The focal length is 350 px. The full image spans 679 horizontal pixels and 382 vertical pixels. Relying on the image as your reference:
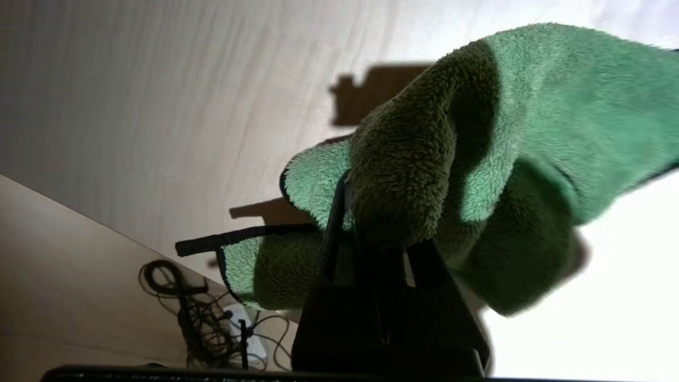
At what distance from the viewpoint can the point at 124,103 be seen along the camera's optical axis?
0.259 meters

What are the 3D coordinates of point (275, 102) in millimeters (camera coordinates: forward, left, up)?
(232, 45, 63)

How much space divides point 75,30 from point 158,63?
2.92 inches

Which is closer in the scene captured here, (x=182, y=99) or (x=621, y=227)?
(x=621, y=227)

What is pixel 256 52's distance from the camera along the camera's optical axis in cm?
22.6

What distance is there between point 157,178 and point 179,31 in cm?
11.0

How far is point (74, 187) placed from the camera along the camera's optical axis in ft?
0.950

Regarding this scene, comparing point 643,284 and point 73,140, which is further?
point 73,140

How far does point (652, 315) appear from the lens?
0.688 ft

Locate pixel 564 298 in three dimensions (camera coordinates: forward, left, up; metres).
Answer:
(0.219, -0.143, -0.066)

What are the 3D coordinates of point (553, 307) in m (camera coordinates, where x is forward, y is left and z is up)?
(0.222, -0.138, -0.073)

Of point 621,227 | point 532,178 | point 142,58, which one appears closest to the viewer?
point 532,178

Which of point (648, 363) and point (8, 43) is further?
point (8, 43)

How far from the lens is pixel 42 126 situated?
28.2 cm

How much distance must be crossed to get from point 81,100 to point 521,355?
0.379 meters

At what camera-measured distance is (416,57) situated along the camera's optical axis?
20.6 centimetres

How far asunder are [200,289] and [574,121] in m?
1.219

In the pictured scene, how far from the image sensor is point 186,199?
0.266 metres

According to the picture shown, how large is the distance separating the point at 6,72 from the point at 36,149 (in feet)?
0.209

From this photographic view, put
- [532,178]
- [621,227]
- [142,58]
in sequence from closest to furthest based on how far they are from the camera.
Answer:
[532,178]
[621,227]
[142,58]

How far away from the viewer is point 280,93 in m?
0.229

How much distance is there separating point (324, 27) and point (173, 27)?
109mm

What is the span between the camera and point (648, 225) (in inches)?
7.82
